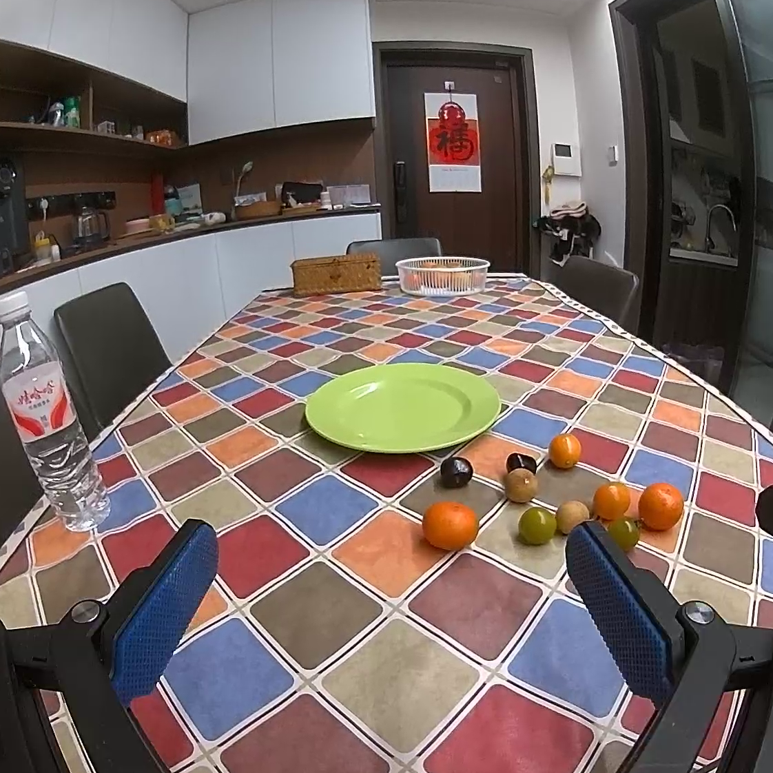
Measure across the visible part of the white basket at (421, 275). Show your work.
Physical size ≈ 23.4 cm
Edge pixels: (399, 276), (486, 276)
Apparent size = 486 − 399 = 87 px
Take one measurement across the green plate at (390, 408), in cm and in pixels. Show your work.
Physical size ≈ 21.7 cm
Edge pixels: (306, 408), (499, 408)
Apparent size = 499 − 306 = 193 px
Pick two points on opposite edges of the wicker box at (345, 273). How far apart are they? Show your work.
Physical size ≈ 24.9 cm
Edge pixels: (292, 278), (379, 270)
Apparent size = √((379 − 292)² + (278 − 270)²) = 87 px
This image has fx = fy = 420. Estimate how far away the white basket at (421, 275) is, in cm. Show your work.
Distance = focal length × physical size / apparent size = 420 × 23.4 / 87 = 113.0 cm
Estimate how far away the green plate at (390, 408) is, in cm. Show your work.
Distance = focal length × physical size / apparent size = 420 × 21.7 / 193 = 47.2 cm
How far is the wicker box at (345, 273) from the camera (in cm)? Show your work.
Distance = focal length × physical size / apparent size = 420 × 24.9 / 87 = 120.2 cm
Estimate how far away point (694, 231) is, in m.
2.200
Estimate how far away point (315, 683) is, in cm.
20.0
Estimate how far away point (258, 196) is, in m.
2.156
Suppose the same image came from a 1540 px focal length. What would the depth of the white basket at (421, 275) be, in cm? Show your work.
Distance = focal length × physical size / apparent size = 1540 × 23.4 / 87 = 414.2 cm
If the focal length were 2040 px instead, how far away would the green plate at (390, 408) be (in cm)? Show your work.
Distance = focal length × physical size / apparent size = 2040 × 21.7 / 193 = 229.4 cm
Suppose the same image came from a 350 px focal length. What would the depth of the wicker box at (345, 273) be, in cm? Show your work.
Distance = focal length × physical size / apparent size = 350 × 24.9 / 87 = 100.2 cm
